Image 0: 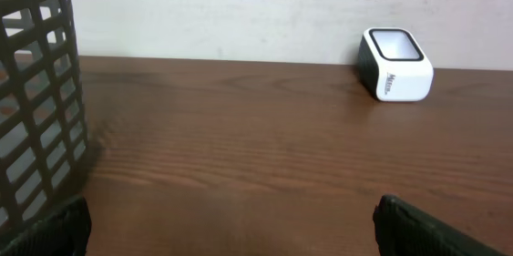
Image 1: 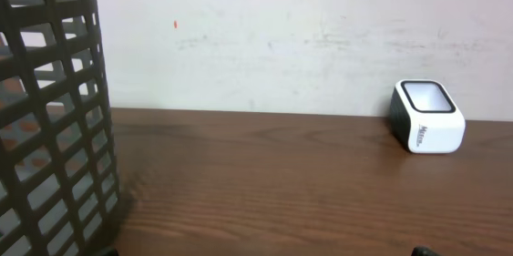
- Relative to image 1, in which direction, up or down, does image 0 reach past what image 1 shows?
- Down
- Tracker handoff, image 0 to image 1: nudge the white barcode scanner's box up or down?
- Down
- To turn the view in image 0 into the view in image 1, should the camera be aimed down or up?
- Up
